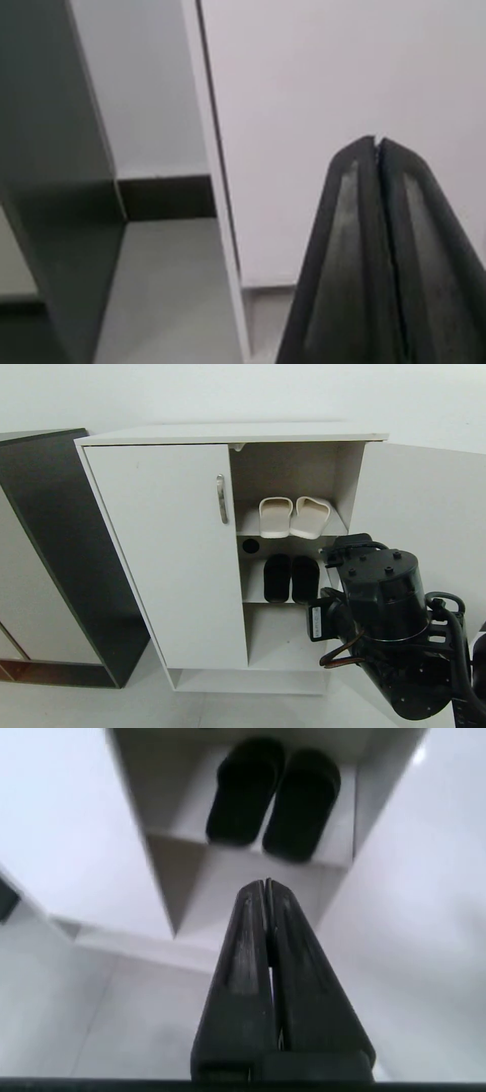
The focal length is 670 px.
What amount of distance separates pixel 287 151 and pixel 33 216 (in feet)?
0.792

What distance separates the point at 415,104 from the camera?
1.642ft

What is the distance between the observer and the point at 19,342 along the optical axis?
2.343 feet

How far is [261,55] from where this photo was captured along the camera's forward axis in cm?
48.0

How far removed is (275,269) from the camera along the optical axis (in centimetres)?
61.1

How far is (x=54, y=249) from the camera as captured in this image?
0.657m

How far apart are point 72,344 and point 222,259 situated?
216mm

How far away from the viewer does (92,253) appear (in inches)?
29.97

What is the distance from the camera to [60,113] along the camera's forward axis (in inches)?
27.26

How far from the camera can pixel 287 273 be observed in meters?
0.611

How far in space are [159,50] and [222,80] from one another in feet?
0.945

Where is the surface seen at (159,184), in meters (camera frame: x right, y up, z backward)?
(-0.103, -0.002, -0.865)

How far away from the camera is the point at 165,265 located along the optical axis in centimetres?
83.0

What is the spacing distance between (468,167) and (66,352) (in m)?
0.428

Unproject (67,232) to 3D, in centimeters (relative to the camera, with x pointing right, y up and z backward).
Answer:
(-17.4, -5.1, -69.6)

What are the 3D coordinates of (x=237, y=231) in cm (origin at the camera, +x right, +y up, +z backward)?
(-0.4, -4.2, -58.2)
